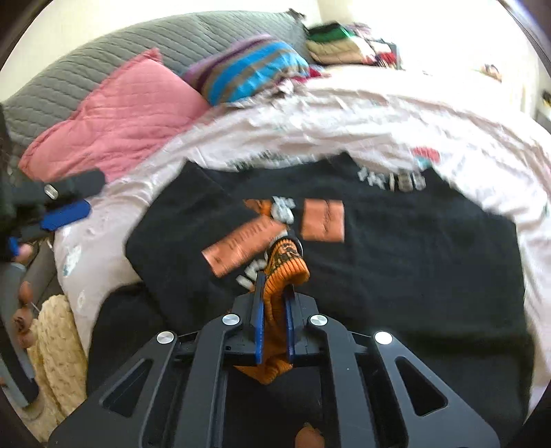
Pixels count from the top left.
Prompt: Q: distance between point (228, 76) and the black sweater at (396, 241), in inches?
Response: 29.4 in

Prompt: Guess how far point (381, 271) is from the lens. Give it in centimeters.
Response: 15.9 cm

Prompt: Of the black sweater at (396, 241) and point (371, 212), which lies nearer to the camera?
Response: the black sweater at (396, 241)

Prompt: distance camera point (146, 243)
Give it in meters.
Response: 0.191 m

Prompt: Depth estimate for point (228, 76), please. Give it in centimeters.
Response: 60.1 cm

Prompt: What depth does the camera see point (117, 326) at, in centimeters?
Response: 13.7 cm

